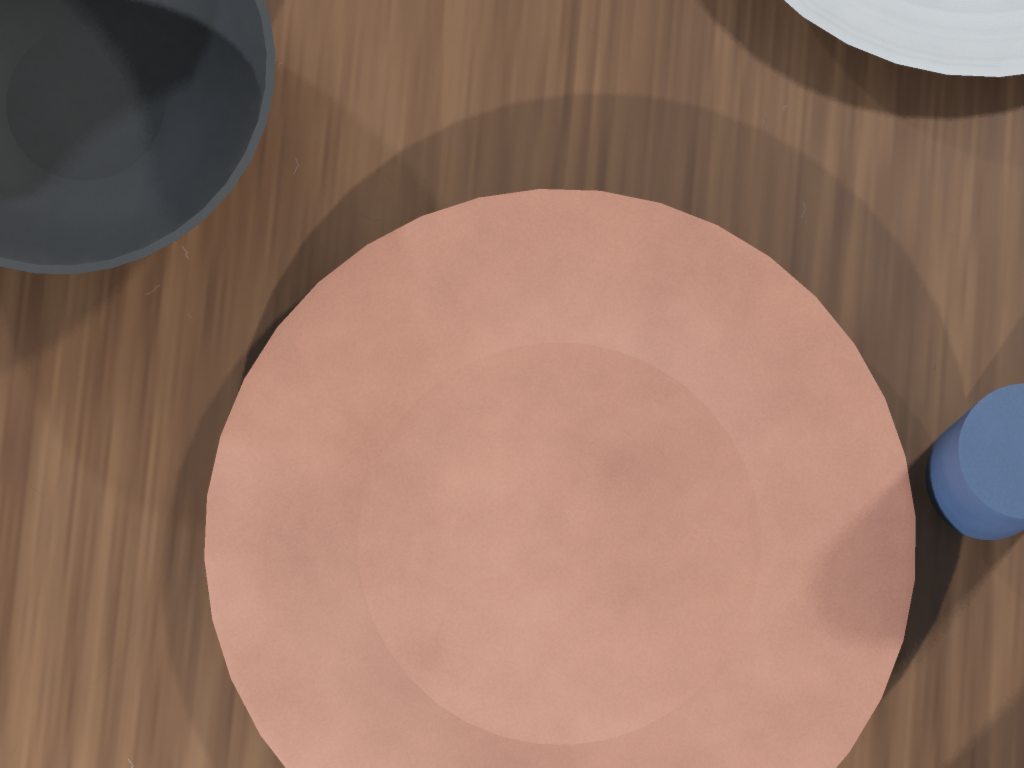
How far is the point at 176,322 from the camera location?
1.032 metres

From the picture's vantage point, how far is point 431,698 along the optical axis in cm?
100.9

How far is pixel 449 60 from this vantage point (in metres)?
1.045

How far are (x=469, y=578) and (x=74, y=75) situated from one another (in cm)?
22.8

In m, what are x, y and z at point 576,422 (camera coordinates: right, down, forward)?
(0.023, 0.013, 1.022)

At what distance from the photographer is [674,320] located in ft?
3.353

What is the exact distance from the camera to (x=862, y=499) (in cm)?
100.7

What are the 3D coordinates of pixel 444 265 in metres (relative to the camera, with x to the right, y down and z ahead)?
(-0.024, -0.041, 1.020)

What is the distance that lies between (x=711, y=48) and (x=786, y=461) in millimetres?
152

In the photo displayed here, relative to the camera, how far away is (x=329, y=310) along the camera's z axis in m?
1.015

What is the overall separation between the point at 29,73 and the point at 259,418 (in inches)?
5.98

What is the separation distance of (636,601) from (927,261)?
0.523 ft

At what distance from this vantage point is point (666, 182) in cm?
103.9

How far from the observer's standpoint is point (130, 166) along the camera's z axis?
1.036 metres

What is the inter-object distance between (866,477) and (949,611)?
0.056 metres

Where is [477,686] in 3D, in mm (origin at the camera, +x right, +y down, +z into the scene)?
(-12, 105, 1009)

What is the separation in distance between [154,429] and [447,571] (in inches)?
4.52

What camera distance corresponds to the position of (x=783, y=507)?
101.5 cm
